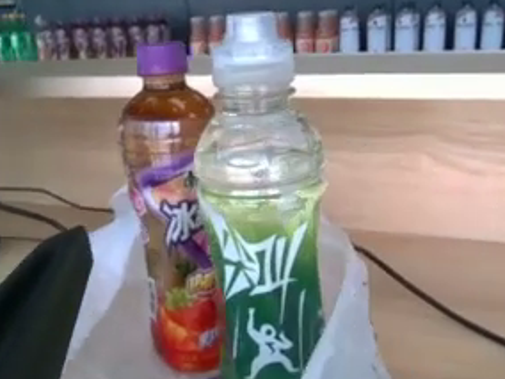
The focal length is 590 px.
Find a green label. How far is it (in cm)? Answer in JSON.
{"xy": [262, 233], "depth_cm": 28.2}
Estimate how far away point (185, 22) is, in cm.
207.7
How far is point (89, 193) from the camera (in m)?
0.700
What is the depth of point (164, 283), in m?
0.377
